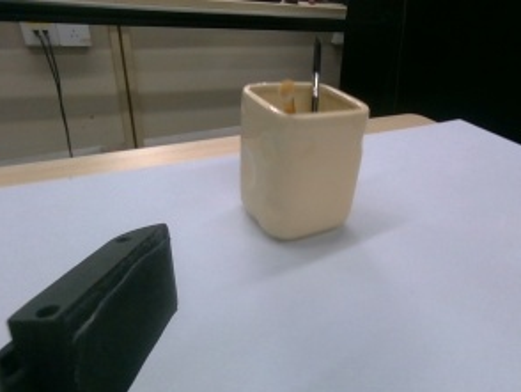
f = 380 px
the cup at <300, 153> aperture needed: 9.7 cm
